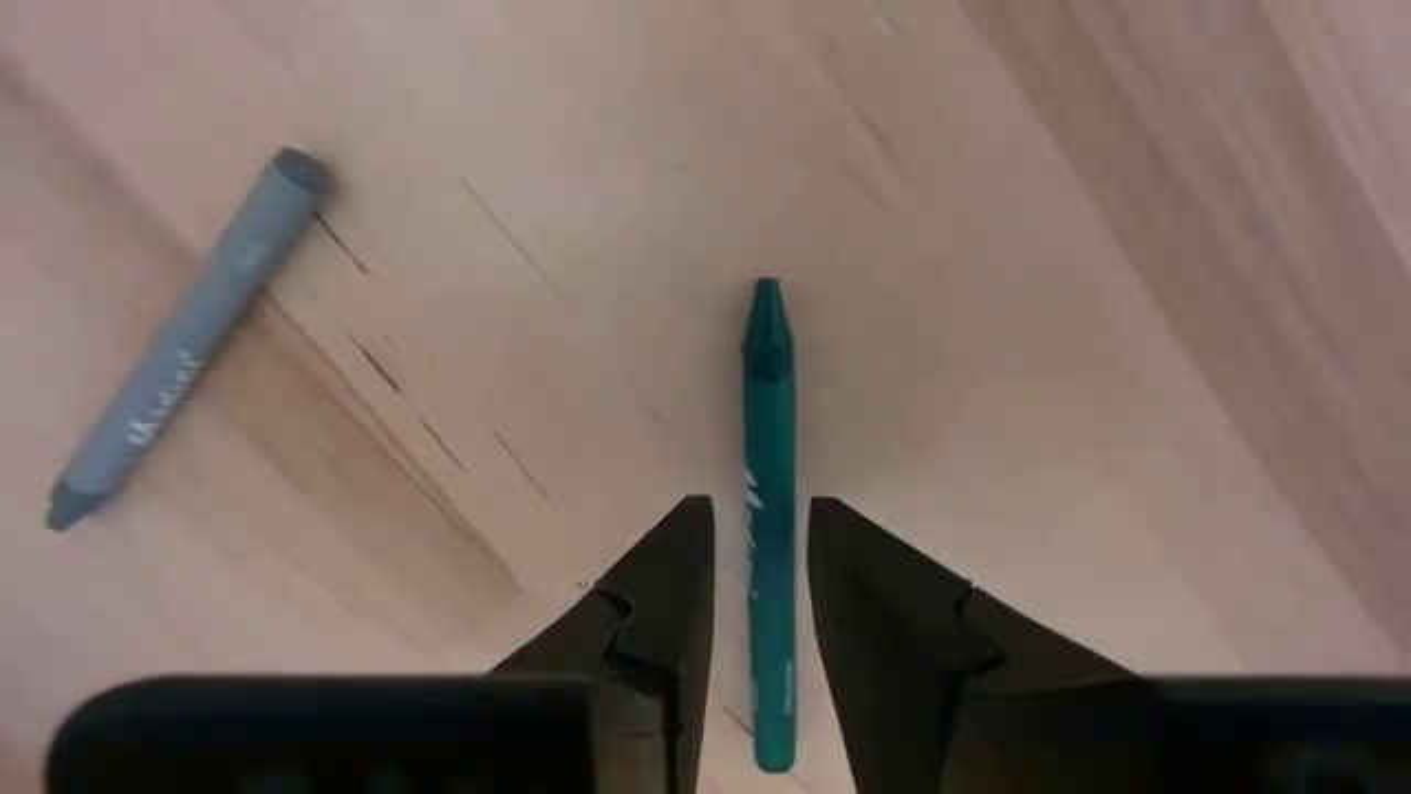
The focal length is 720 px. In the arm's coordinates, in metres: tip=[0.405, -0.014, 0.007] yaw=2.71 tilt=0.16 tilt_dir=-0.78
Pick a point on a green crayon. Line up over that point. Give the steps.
Green crayon: pixel (763, 512)
Going straight down, the gripper lands at: (770, 510)
Gap right in the picture ≈ -0.001 m
Gap up in the picture ≈ 0.000 m
Picture right, in the arm's axes = (cos(yaw), sin(yaw)) = (cos(2.71), sin(2.71)) = (-0.908, 0.418)
Picture up, in the arm's axes = (-sin(yaw), cos(yaw)) = (-0.418, -0.908)
Move = gap right × picture right + gap up × picture up = -0.001 × (-0.908, 0.418) + 0.000 × (-0.418, -0.908) = (0.001, 0.000) m
Target = tip + move = (0.405, -0.014) + (0.001, 0.000) = (0.406, -0.014) m
Distance to move = √(0.001² + 0.000²) = 0.001 m
Lined up before moving (within 0.02 m)? 0.001 < 0.02, so yes
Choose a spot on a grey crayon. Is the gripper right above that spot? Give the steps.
Grey crayon: pixel (181, 367)
Going straight down, the gripper lands at: (770, 510)
Gap right in the picture ≈ -0.099 m
Gap up in the picture ≈ 0.021 m
Picture right, in the arm's axes = (cos(yaw), sin(yaw)) = (cos(2.71), sin(2.71)) = (-0.908, 0.418)
Picture up, in the arm's axes = (-sin(yaw), cos(yaw)) = (-0.418, -0.908)
Move = gap right × picture right + gap up × picture up = -0.099 × (-0.908, 0.418) + 0.021 × (-0.418, -0.908) = (0.081, -0.060) m
Target = tip + move = (0.405, -0.014) + (0.081, -0.060) = (0.486, -0.074) m
Distance to move = √(0.081² + (-0.060)²) = 0.101 m
Lined up (within 0.02 m)? 0.101 ≥ 0.02, so no
